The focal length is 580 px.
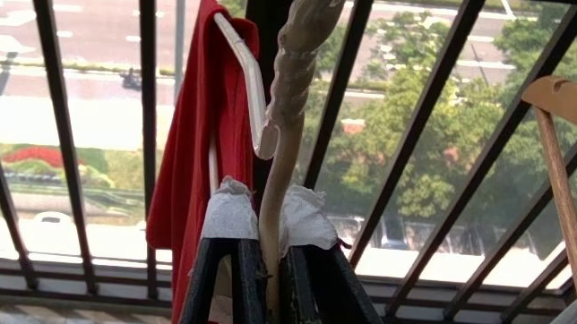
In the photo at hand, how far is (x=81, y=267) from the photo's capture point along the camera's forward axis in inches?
46.20

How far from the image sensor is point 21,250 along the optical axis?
1125mm

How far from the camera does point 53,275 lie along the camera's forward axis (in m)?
1.162

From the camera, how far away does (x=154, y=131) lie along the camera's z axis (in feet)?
3.018

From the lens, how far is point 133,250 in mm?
1170

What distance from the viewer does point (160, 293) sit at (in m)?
1.201

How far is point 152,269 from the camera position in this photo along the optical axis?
1.171 meters

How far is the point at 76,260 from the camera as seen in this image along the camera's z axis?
3.827ft
